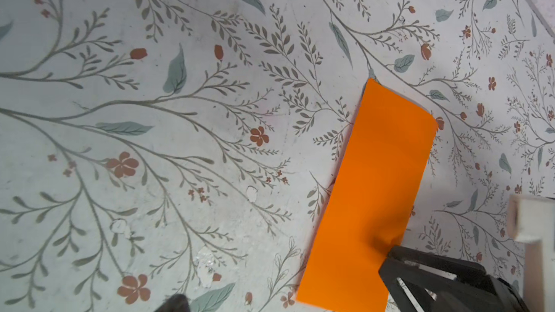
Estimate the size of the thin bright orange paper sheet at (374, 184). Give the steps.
Real size ≈ 20.0 cm
Edges: (338, 311), (400, 95)
Size in the image = √((400 - 338)² + (311 - 95)²) = 225 px
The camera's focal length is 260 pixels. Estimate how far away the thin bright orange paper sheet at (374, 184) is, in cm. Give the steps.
Distance from the camera = focal length × real size / size in the image = 260 × 20.0 / 225 = 23.1 cm
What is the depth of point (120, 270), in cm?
16.3
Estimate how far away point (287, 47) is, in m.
0.209
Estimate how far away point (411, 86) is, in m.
0.266
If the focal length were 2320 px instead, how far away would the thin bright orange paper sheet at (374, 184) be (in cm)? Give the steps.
Distance from the camera = focal length × real size / size in the image = 2320 × 20.0 / 225 = 206.2 cm
